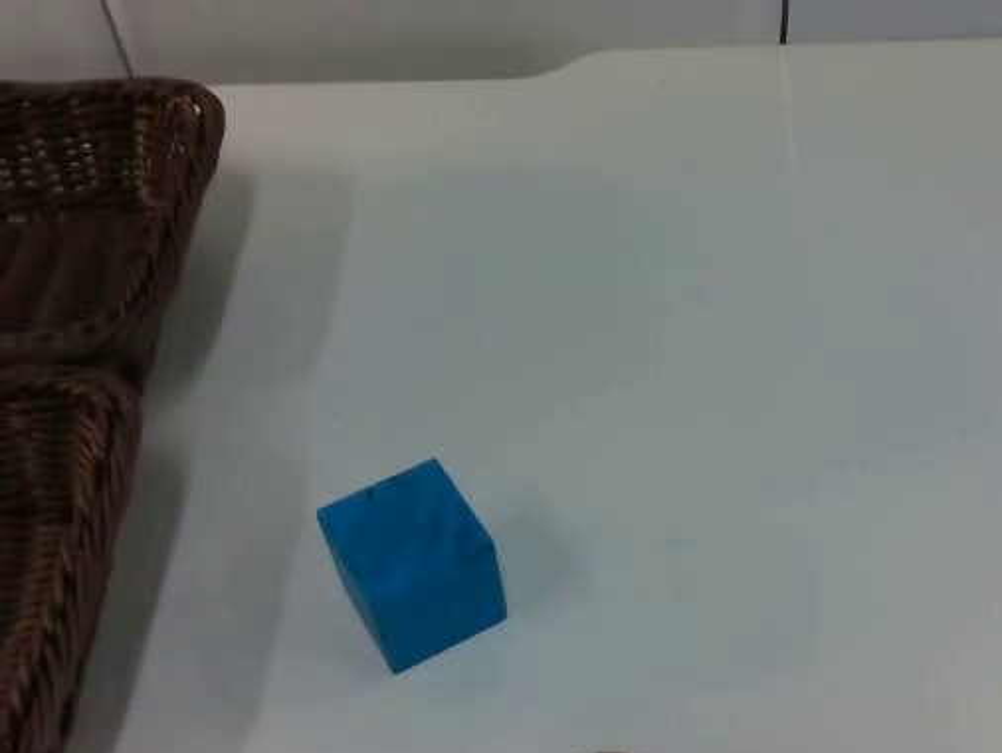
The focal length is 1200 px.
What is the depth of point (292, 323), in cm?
57.8
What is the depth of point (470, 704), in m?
0.443
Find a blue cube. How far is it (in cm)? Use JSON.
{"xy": [416, 555], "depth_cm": 42.6}
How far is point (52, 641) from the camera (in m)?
0.392
